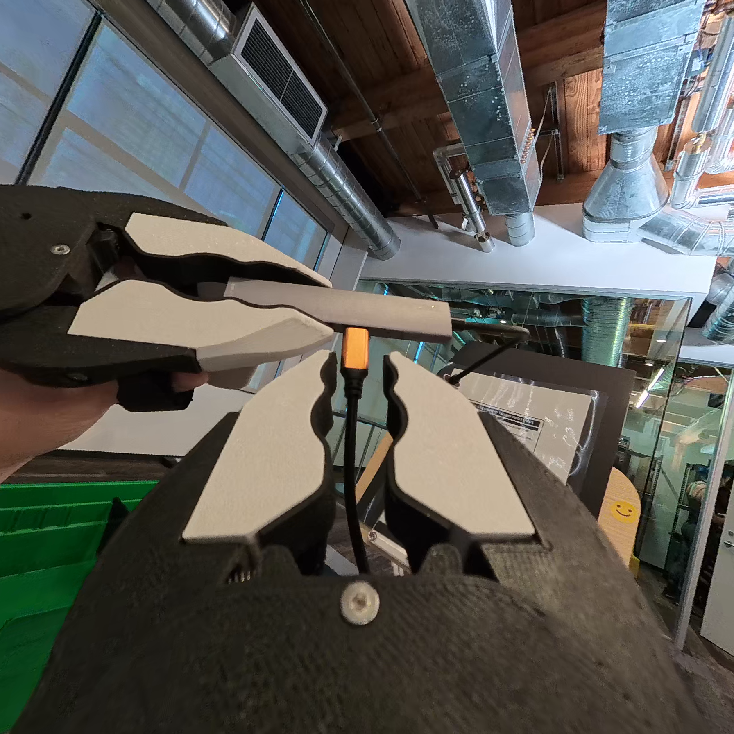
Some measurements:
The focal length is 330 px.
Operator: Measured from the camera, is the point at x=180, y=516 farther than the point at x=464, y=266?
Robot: no
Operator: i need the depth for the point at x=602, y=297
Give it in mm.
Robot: Roughly 3345 mm.
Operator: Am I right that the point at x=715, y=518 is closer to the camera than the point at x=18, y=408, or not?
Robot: no
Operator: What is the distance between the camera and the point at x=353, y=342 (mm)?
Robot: I'd estimate 140 mm.
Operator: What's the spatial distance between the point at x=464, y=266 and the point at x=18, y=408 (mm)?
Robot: Somewhere around 3361 mm.
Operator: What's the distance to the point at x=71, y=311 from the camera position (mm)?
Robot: About 115 mm.
